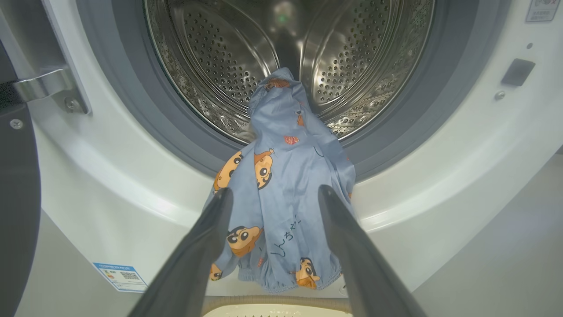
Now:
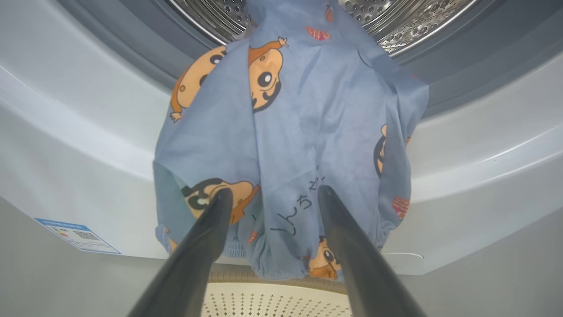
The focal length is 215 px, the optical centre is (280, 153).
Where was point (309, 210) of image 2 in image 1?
[292, 240]
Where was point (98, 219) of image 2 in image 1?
[145, 260]
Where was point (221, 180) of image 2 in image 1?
[244, 227]
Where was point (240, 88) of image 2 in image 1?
[251, 177]
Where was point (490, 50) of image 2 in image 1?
[386, 144]
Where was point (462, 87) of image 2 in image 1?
[373, 164]
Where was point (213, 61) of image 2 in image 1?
[235, 162]
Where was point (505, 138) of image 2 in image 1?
[415, 188]
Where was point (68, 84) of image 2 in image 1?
[152, 175]
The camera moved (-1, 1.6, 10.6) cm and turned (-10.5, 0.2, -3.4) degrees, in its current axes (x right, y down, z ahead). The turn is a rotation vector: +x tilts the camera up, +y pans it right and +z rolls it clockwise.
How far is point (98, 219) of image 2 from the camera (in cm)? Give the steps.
Match in image 1: (145, 260)
Lens distortion: too large to triangulate
Estimated depth: about 22.3 cm
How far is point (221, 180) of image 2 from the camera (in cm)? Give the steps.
Match in image 1: (244, 227)
Lens distortion: small
Without the rotation = (244, 227) rotated by (10.5, -0.2, 3.4) degrees = (242, 183)
Disparity in x = 242 - 221 = 21 px
Pixels from centre = 242 - 280 = -38 px
Depth = (focal length * move right - pixels from centre * move ahead) / disparity = (215 * (-1) - (-38) * 10.6) / 21 = (-215 - (-402.8)) / 21 = 187.8 / 21 = 8.9 cm
